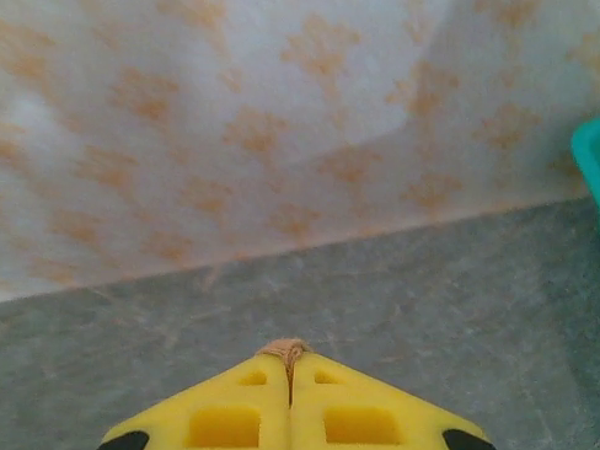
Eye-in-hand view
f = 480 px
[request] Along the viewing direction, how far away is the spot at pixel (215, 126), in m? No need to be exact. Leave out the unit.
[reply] 0.40
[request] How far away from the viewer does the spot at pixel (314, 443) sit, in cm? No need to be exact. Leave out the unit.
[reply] 6
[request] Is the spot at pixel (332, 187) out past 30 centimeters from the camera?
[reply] Yes
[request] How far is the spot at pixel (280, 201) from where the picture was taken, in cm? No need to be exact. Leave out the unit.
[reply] 48
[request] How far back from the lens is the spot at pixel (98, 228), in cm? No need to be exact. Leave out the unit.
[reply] 49
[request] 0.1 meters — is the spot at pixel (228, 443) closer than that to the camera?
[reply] Yes
